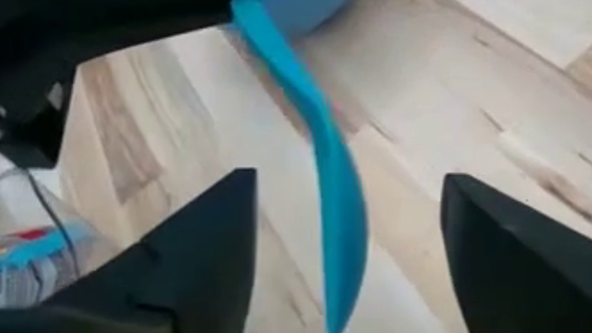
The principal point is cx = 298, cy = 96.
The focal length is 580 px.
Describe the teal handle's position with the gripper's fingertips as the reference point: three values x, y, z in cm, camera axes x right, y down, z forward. (-0.2, -0.1, 1.3)
